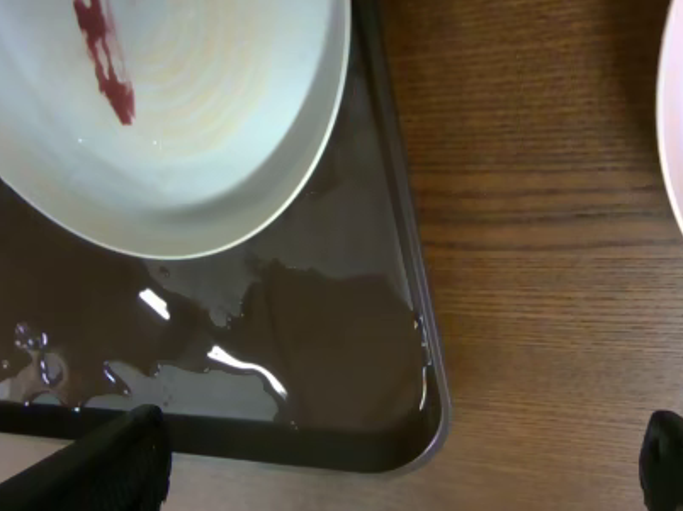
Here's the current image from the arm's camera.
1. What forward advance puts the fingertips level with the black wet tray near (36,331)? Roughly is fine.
about 18 centimeters
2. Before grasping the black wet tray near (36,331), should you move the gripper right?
no
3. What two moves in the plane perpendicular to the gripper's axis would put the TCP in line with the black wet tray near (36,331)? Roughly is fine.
left 20 centimeters and down 10 centimeters
